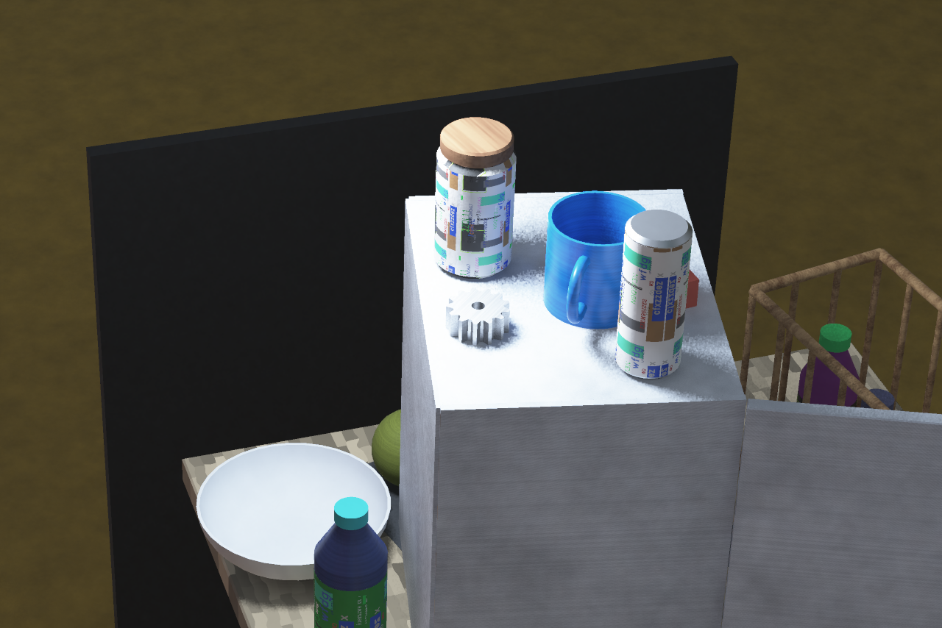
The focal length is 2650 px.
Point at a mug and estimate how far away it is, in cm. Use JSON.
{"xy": [586, 257], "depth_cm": 214.7}
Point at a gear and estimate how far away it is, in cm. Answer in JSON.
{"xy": [477, 316], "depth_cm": 216.1}
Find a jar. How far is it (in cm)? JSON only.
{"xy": [475, 198], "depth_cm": 219.1}
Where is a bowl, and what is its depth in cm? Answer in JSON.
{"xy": [284, 505], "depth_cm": 256.4}
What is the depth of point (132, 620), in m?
3.206
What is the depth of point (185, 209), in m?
2.900
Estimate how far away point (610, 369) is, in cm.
214.3
